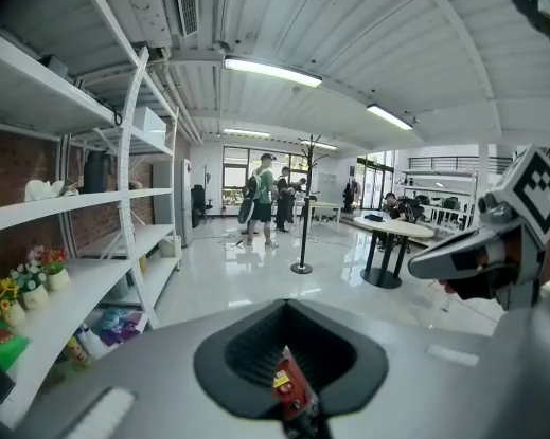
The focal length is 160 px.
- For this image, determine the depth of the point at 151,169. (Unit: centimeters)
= 229
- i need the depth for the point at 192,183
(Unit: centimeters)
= 505
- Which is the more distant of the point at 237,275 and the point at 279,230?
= point at 279,230
